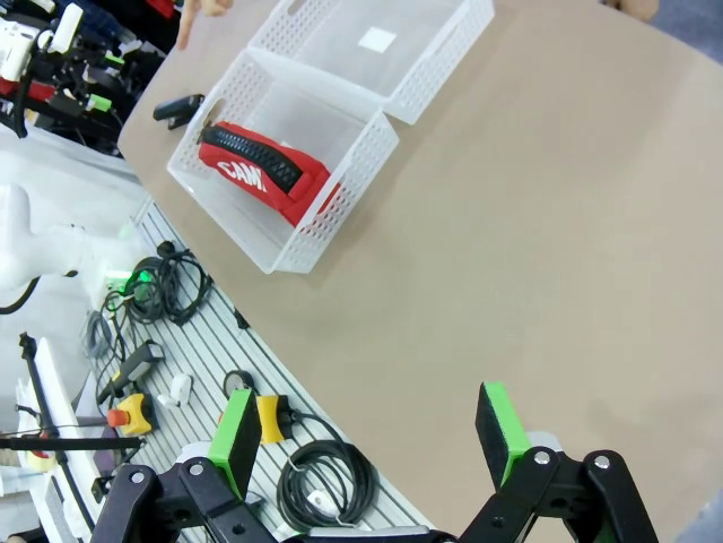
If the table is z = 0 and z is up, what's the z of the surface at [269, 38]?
5.5 cm.
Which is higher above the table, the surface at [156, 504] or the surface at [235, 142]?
The surface at [156, 504].
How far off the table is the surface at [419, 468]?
0.0 cm.
